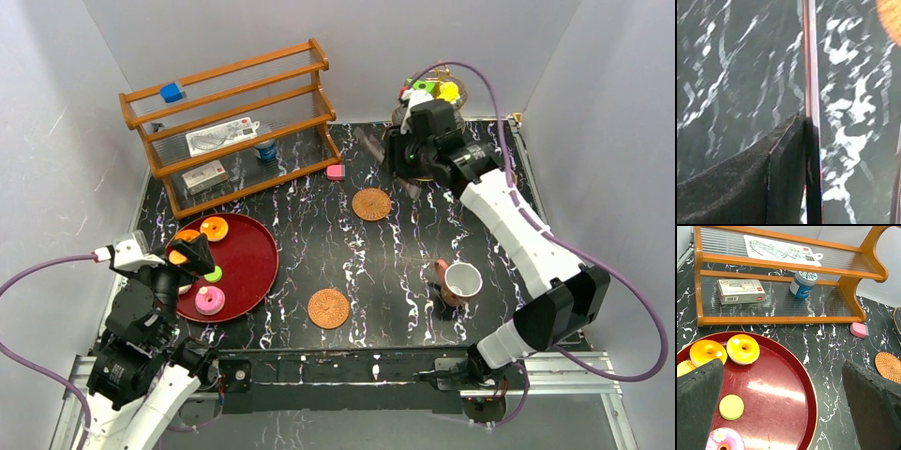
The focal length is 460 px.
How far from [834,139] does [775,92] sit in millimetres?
72

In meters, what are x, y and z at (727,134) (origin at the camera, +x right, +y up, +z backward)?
(-0.056, -0.021, -0.466)

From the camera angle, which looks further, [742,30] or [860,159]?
[742,30]

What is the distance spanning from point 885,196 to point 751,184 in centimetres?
34.0

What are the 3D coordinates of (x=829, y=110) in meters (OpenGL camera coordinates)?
(0.038, 0.002, -0.426)

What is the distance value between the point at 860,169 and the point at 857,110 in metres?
0.054

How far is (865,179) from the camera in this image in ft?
1.371

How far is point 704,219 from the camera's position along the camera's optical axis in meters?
0.068

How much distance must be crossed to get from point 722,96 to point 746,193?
383mm

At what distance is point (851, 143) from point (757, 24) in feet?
0.478

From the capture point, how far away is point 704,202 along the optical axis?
82 millimetres

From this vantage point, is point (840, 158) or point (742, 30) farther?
point (742, 30)

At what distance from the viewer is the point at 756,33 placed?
0.447 m

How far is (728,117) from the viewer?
464 millimetres

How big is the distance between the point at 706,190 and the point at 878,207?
0.348 meters

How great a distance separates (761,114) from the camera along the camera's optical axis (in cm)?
45.1

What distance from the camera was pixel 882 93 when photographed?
0.405 metres

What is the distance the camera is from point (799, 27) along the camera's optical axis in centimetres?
43.0

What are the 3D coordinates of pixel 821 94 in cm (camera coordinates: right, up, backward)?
(3.2, 1.6, -42.7)

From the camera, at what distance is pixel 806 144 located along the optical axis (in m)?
0.142

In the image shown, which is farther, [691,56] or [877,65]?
[691,56]
